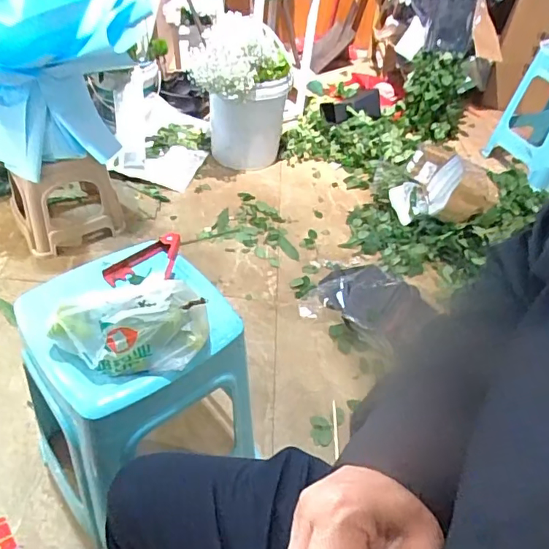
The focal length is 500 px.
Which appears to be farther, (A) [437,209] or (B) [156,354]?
(A) [437,209]

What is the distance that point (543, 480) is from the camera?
0.217 meters

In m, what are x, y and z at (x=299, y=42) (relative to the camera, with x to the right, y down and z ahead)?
(0.125, -1.155, 2.441)

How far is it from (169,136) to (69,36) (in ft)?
2.688

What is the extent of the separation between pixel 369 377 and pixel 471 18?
1525 mm

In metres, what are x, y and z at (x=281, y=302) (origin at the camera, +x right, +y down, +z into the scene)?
(0.018, 0.076, 1.365)

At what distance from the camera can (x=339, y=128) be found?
6.372 feet

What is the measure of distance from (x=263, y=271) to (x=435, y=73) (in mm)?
1118

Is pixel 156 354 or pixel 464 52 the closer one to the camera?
pixel 156 354

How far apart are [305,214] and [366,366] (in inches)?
23.49

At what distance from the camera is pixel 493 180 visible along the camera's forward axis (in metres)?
1.555

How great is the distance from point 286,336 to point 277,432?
265mm

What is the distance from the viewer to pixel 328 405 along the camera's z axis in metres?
1.133

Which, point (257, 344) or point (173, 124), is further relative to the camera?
point (173, 124)

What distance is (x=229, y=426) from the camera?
1105mm

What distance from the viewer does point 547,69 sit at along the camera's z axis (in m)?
1.704

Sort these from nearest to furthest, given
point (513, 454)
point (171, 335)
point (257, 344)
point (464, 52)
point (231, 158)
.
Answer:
point (513, 454) → point (171, 335) → point (257, 344) → point (231, 158) → point (464, 52)

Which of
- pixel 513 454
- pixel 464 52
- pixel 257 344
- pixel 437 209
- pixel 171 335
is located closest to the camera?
pixel 513 454

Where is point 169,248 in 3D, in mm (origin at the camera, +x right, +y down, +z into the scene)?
(-173, -43, 815)

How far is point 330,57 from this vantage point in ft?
7.948

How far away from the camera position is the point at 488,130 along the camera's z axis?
2.195 m

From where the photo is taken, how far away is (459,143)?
2.087 m

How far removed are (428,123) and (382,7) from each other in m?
0.718
